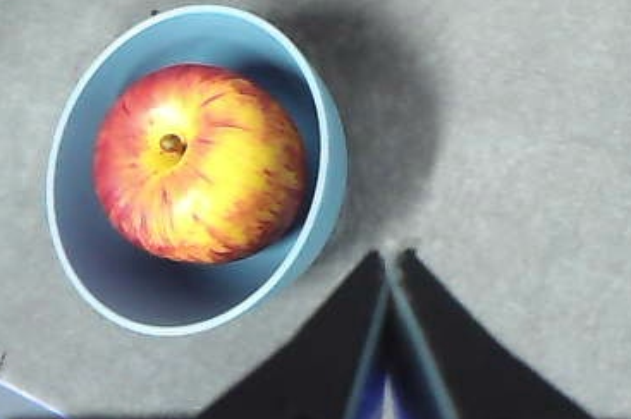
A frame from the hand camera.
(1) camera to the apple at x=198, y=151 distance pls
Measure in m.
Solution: 0.270 meters, roughly.
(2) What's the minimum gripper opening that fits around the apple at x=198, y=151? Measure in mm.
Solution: About 76 millimeters, judging by the image.
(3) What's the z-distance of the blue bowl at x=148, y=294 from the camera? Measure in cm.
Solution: Looks like 29.5 centimeters.
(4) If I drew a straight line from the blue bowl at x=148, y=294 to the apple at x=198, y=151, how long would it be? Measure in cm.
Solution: Looks like 6.6 centimeters.
